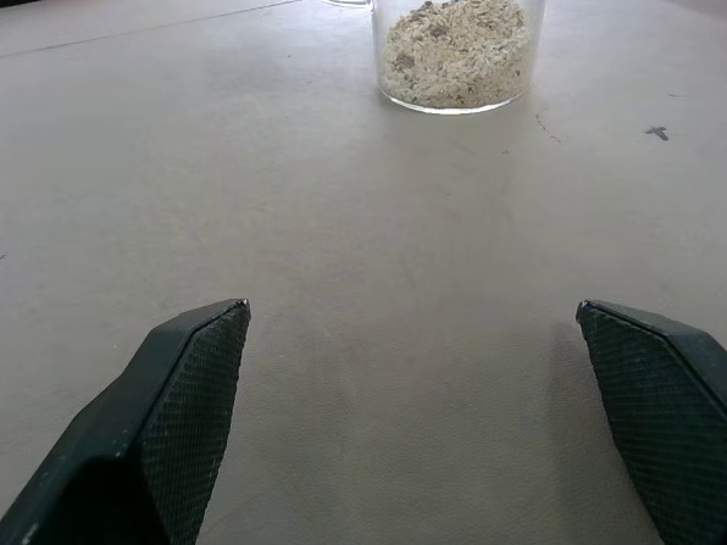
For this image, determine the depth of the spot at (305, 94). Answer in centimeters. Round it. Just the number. 21
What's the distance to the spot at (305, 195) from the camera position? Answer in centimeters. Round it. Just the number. 16
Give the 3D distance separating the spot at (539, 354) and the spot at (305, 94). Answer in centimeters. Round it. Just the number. 15
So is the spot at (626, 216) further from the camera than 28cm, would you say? no
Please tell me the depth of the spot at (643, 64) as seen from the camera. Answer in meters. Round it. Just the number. 0.20
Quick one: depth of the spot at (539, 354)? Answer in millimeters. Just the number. 108
